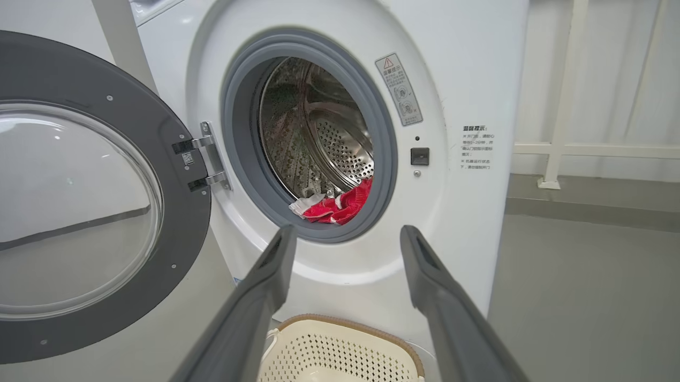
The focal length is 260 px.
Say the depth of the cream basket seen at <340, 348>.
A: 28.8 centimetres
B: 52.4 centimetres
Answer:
B
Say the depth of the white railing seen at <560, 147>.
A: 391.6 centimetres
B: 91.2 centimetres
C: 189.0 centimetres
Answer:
B
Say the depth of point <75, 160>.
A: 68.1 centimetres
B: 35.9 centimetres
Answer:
B
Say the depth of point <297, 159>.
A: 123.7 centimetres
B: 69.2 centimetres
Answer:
B
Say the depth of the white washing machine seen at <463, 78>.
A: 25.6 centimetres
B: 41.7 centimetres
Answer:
A
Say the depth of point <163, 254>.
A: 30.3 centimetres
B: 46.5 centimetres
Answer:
B
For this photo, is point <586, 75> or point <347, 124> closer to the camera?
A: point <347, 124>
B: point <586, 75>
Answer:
A
